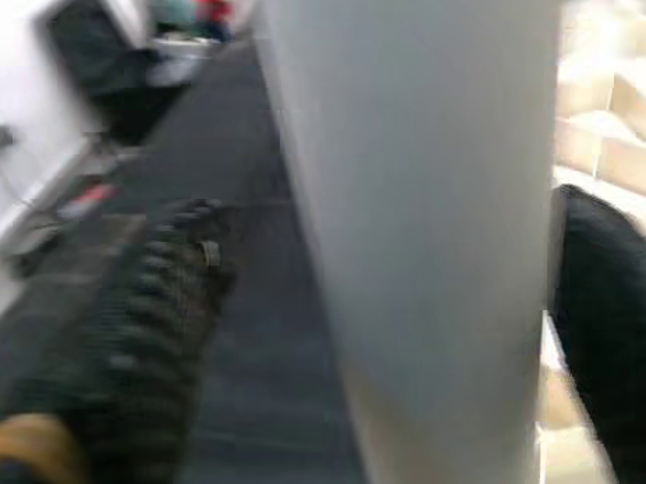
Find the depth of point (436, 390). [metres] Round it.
Somewhere near 0.08 m.
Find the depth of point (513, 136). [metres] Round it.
Somewhere near 0.06 m.
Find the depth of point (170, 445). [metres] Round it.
Somewhere near 0.07 m.
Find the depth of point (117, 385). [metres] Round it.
Somewhere near 0.06 m.
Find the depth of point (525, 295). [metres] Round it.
Somewhere near 0.08 m.
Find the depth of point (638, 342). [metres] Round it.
Somewhere near 0.07 m.
